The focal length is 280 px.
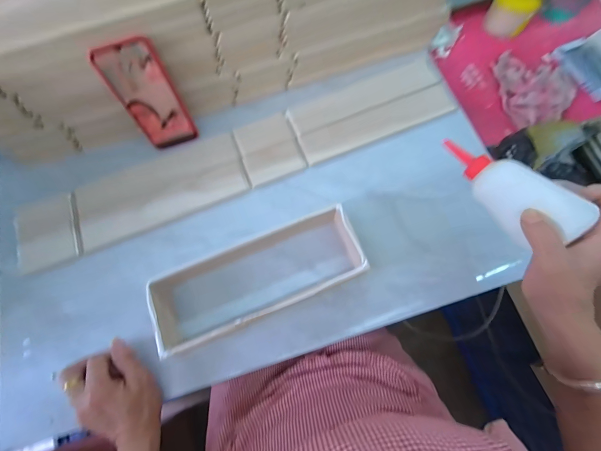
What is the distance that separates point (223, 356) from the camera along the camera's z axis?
0.393 metres

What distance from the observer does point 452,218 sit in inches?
16.88

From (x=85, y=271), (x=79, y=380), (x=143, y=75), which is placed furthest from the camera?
(x=85, y=271)

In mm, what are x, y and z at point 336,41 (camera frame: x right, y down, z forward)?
(61, -315, 481)

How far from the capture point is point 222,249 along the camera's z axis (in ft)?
1.428

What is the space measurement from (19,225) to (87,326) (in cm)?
21.3

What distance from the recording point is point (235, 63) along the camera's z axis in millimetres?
451

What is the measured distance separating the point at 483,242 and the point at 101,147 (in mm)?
659

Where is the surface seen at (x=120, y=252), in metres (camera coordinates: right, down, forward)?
(-0.274, 0.041, 0.424)

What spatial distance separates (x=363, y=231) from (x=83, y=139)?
1.630ft

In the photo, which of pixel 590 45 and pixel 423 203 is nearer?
pixel 423 203

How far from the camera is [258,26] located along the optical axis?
41.9 cm

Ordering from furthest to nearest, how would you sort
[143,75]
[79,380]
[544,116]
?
1. [544,116]
2. [143,75]
3. [79,380]

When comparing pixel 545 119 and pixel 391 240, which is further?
pixel 545 119

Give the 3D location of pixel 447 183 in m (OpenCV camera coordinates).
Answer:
(0.229, -0.066, 0.436)

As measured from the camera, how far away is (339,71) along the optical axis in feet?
1.676

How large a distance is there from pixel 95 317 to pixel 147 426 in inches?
7.03

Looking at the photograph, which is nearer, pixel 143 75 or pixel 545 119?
pixel 143 75

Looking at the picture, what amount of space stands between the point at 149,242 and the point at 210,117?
9.32 inches

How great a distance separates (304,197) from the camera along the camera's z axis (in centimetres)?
45.2

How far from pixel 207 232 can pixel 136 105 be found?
21.2 centimetres

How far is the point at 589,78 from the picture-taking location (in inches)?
19.87

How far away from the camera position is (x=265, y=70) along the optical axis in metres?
0.476
